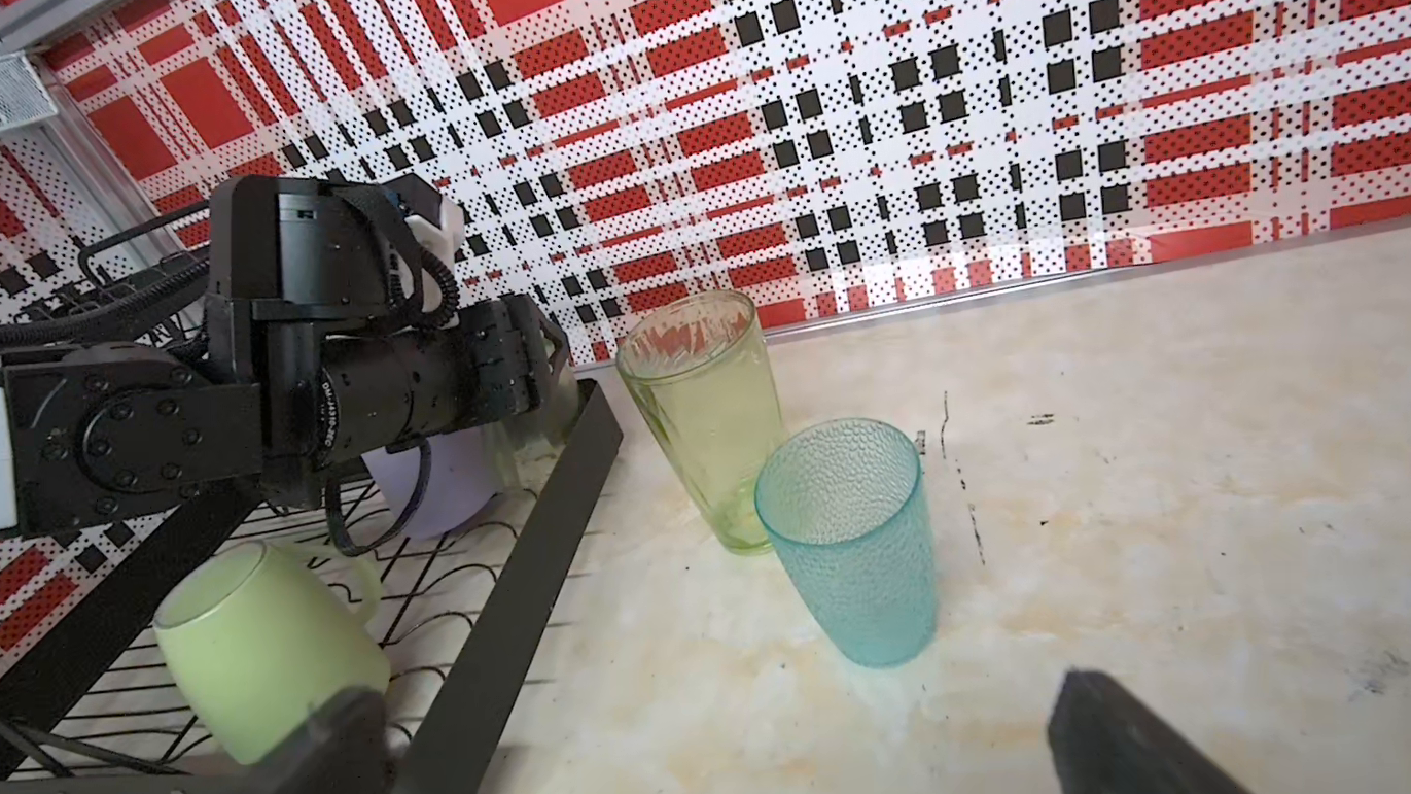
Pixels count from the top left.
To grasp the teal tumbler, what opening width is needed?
6.8 centimeters
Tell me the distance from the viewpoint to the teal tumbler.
31.4 centimeters
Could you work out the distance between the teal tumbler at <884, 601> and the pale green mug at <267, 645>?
31.5 centimeters
